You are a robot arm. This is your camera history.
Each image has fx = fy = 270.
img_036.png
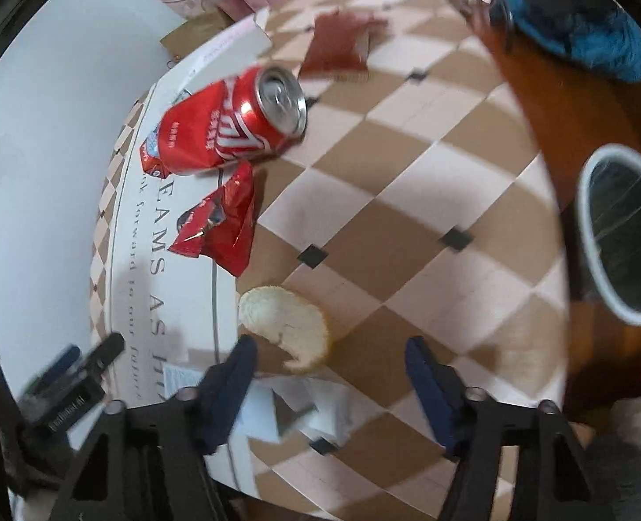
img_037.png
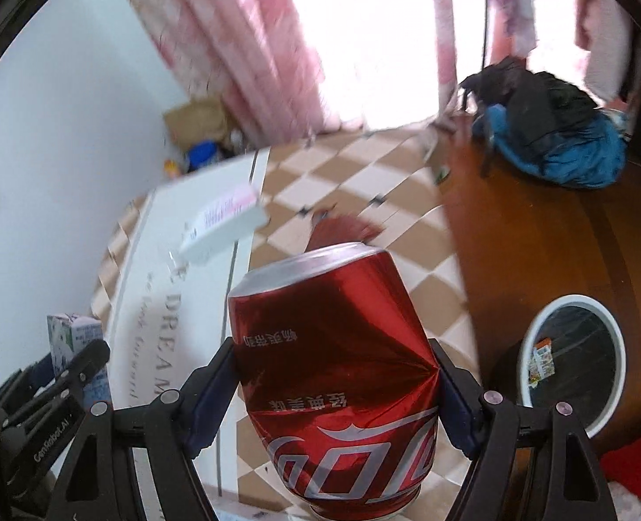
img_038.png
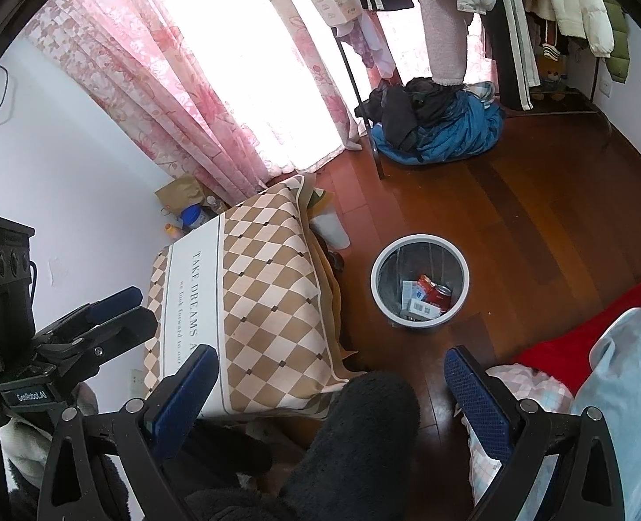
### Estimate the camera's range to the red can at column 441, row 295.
73 cm.

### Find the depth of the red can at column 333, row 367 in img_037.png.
Maybe 9 cm.

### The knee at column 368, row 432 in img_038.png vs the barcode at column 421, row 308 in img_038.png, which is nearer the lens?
Pretty sure it's the knee.

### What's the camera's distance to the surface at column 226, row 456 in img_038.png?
Somewhere near 51 cm.

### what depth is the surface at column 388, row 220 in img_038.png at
Depth: 105 cm.

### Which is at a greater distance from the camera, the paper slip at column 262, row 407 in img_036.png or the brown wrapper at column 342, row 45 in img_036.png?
The brown wrapper, I'd say.

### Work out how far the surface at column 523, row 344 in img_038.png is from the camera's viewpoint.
The surface at column 523, row 344 in img_038.png sits about 65 cm away.

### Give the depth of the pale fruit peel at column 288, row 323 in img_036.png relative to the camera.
Around 15 cm.

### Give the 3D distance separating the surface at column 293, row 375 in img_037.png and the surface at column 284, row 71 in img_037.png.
Close to 88 cm.

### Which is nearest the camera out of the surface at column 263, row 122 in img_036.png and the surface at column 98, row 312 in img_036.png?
It looks like the surface at column 263, row 122 in img_036.png is nearer.

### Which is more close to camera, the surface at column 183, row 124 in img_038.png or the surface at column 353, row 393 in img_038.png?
The surface at column 353, row 393 in img_038.png is nearer the lens.

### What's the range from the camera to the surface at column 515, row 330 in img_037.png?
The camera is 53 cm from the surface at column 515, row 330 in img_037.png.

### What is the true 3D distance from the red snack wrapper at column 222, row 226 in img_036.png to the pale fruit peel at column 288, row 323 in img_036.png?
Somewhere around 7 cm.

